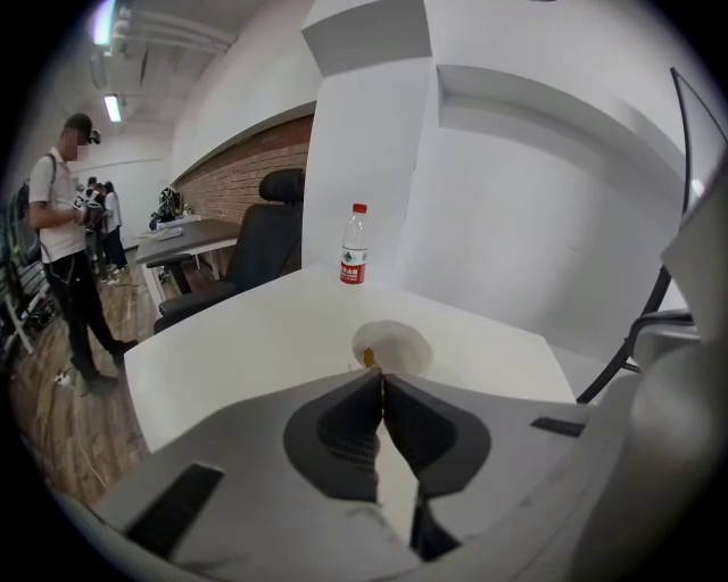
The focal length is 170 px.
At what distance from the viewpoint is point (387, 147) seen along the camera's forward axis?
1.235 feet

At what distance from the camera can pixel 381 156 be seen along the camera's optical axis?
392 millimetres

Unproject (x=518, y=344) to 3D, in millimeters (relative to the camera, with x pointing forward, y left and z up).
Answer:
(336, -367, -142)

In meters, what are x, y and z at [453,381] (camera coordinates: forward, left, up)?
(0.242, -0.135, -0.152)

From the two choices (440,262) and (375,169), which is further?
(440,262)

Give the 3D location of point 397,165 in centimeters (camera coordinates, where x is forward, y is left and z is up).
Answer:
(38.5, -7.1, 31.8)

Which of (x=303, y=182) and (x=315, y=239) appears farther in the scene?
(x=303, y=182)

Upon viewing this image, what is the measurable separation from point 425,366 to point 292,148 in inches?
41.86

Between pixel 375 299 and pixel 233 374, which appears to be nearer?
pixel 233 374

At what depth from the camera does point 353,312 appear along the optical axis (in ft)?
1.229

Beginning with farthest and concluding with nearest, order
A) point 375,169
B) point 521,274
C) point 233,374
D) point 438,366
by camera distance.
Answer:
point 521,274 > point 375,169 > point 438,366 > point 233,374

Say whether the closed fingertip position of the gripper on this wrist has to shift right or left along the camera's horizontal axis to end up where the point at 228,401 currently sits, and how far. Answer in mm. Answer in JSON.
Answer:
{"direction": "left", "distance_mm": 187}

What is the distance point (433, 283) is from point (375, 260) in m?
0.267

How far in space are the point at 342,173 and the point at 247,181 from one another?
3.114 ft

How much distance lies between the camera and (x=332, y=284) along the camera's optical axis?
47.0cm

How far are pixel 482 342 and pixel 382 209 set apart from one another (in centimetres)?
41.8

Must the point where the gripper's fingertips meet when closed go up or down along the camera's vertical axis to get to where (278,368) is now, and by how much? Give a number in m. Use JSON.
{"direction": "down", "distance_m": 0.065}

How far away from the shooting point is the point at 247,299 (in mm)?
343

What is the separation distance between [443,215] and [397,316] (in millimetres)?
394

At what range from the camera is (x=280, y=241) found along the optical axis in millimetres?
701

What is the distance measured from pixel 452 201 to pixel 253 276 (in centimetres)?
89.4

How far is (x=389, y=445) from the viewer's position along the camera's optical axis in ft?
0.503

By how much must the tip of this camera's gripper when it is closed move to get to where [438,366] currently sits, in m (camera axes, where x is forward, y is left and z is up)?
(0.159, -0.110, -0.082)

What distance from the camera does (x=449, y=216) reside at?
0.526 metres

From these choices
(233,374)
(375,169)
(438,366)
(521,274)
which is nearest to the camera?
(233,374)

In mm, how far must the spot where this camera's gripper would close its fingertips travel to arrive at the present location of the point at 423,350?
108

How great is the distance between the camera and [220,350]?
8.48 inches
